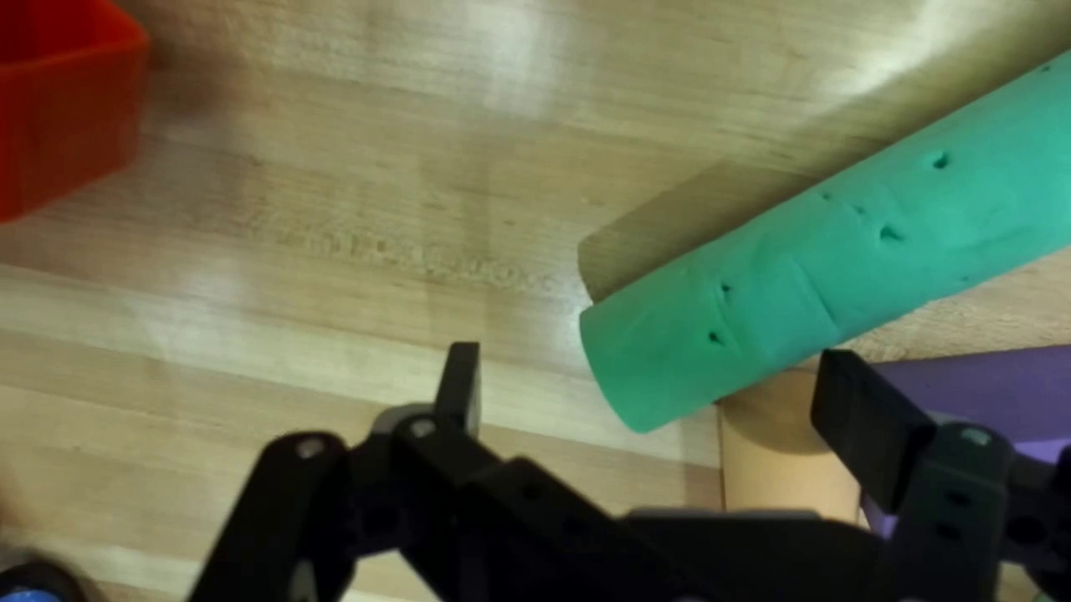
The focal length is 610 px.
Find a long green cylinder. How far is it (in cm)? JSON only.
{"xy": [939, 214], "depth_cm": 12.8}
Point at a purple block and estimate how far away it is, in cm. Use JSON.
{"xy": [1001, 390], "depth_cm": 16.2}
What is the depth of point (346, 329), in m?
0.19
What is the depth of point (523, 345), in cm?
19.3
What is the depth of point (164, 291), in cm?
19.2
